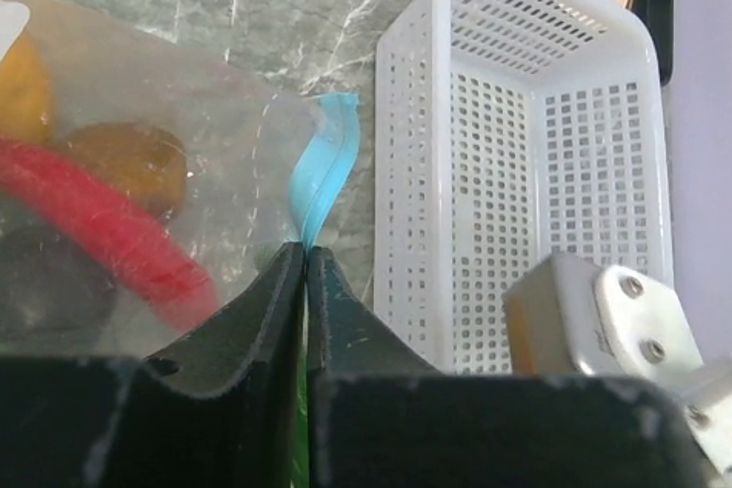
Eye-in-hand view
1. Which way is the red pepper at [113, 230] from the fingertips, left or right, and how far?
3.8 in to the left to line up with the red pepper at [113, 230].
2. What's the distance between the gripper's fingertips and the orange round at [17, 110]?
8.0 in.
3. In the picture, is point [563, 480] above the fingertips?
No.
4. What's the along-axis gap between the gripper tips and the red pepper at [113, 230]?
That'd be 3.1 in.
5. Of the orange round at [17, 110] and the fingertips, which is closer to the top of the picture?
The orange round at [17, 110] is closer to the top edge than the fingertips.
